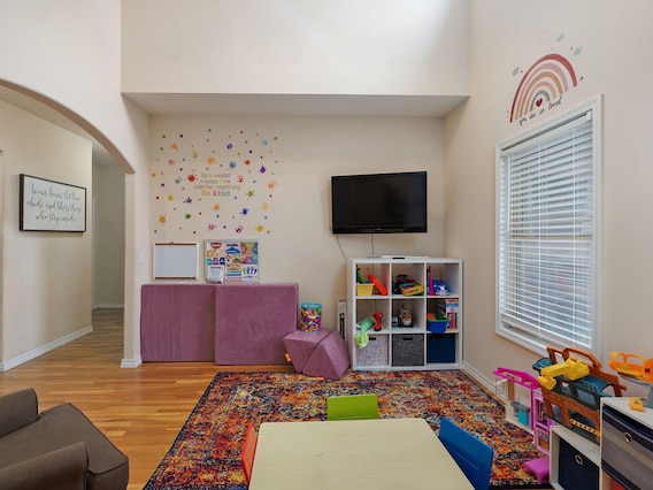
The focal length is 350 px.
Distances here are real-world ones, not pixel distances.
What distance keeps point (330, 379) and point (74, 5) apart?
3.91 meters

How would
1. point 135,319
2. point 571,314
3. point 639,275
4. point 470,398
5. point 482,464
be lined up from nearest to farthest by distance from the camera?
point 482,464
point 639,275
point 571,314
point 470,398
point 135,319

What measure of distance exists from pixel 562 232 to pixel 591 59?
1.03 meters

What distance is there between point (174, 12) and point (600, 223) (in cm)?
395

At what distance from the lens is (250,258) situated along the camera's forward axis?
3.95 m

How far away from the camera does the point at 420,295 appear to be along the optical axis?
11.8 feet

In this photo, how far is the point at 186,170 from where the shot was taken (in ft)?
12.8

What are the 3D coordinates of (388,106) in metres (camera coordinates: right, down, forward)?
(0.65, -1.48, 3.72)

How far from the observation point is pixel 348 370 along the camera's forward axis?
3515 mm

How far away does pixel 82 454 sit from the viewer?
1.30 metres

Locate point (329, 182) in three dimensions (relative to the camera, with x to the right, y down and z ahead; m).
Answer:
(0.03, -0.72, 4.01)

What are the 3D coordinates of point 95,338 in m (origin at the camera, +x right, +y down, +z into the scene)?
(-3.10, 1.26, 4.51)

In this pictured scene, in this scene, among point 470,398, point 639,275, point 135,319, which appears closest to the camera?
point 639,275

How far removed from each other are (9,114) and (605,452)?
5428 millimetres

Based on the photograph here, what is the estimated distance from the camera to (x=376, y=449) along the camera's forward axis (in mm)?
1283

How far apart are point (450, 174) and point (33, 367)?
492cm

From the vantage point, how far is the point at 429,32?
3485 millimetres

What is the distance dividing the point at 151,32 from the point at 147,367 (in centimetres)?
338

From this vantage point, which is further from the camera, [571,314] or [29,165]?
[29,165]

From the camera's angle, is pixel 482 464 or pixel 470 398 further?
pixel 470 398

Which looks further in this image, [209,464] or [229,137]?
[229,137]

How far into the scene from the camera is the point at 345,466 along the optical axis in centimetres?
119

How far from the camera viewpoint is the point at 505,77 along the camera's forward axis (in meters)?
2.91
